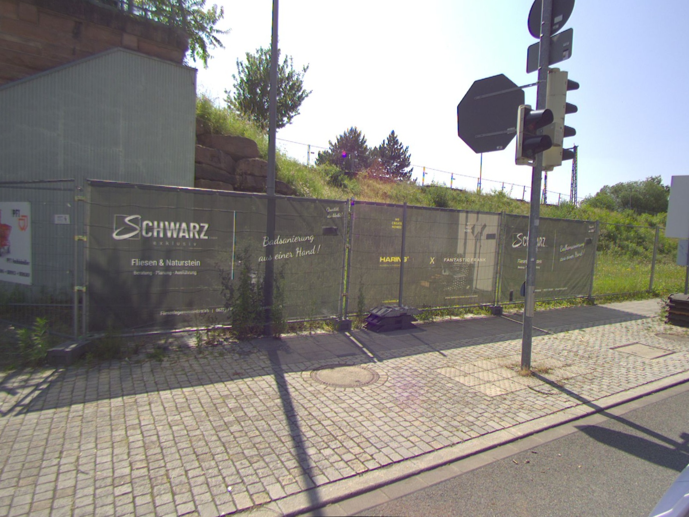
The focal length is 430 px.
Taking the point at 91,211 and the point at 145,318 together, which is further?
the point at 145,318

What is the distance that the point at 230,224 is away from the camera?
18.9ft

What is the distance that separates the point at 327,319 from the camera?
22.8 ft

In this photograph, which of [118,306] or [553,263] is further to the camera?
[553,263]

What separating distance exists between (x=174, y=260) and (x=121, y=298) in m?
0.73

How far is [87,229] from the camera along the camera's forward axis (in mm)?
5021

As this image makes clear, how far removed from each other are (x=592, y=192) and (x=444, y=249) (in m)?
81.8

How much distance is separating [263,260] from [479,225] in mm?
4251

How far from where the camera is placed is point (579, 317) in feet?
26.9

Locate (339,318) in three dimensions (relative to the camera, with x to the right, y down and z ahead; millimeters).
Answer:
(-75, 902, 6733)

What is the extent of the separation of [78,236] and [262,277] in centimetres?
223

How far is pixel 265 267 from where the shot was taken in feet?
19.9

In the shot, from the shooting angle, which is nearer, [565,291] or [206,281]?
[206,281]

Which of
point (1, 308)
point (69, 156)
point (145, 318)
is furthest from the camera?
point (69, 156)

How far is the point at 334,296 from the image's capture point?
6694 mm

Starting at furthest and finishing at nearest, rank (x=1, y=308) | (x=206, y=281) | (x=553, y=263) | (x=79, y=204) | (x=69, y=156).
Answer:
1. (x=553, y=263)
2. (x=69, y=156)
3. (x=1, y=308)
4. (x=206, y=281)
5. (x=79, y=204)

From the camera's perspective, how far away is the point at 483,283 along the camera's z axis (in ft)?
27.1

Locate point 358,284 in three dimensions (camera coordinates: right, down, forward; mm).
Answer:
(224, 392, 6849)

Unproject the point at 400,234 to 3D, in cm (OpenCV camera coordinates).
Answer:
(94, -39, 710)

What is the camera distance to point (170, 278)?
5.50 meters

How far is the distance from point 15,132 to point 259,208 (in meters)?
4.96

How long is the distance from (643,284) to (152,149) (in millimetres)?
13301

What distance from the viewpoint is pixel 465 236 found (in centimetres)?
784
